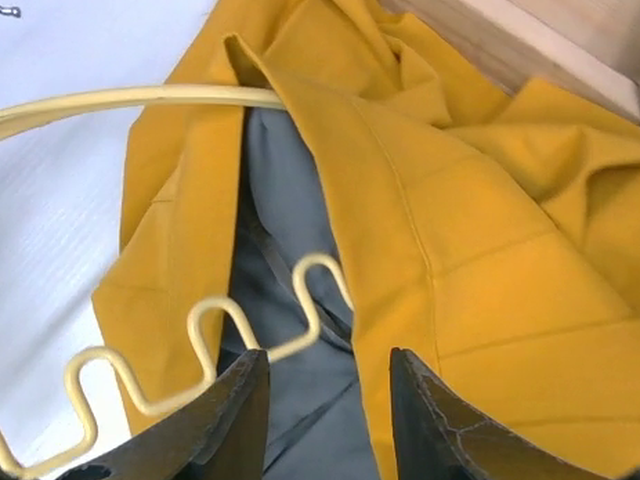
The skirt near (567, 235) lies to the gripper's right.
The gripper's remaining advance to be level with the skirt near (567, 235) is 120 mm.
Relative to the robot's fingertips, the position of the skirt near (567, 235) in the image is higher.
